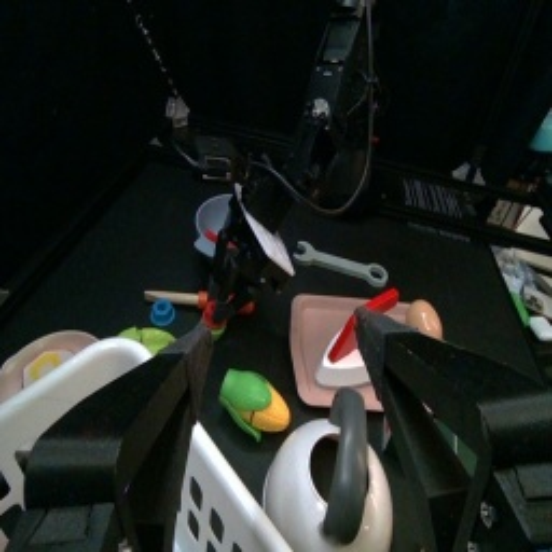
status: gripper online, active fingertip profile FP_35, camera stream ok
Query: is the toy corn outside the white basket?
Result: yes, it's on the table
Query: Which is farther away in this picture, the worktop @ (x=130, y=238) or pixel (x=231, y=335)?
Result: It's the worktop @ (x=130, y=238).
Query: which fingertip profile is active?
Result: FP_35
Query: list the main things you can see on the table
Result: white basket, white kettle with dark handle, toy corn, pink tray, red-handled item, brown egg-like object, wrench, bowl, small blue piece
Query: Tell me: pixel (x=315, y=326) or pixel (x=242, y=272), which is nearer the camera?
Result: Closer: pixel (x=242, y=272)
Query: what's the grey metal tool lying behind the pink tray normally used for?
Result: turning nuts and bolts
